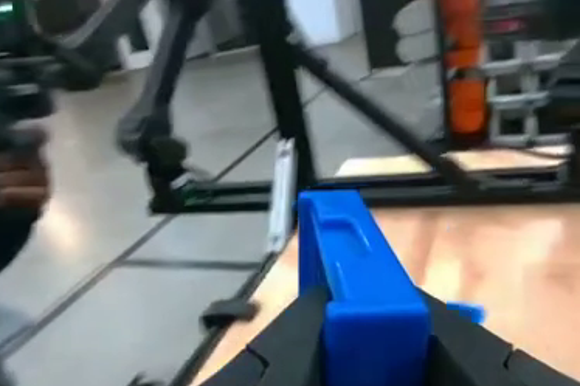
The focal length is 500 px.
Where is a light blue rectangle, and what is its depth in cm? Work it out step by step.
Position in the image: (360, 324)
Opposite edges: (323, 339), (430, 324)
Size in the image = sqrt((430 - 323)**2 + (339 - 324)**2) = 108 px
Physical size ~ 1.8 cm
Depth = focal length * physical size / size in the image = 500 * 1.8 / 108 = 8.3 cm
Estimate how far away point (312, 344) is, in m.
0.075
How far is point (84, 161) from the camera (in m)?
4.561
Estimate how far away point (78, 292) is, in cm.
238.8
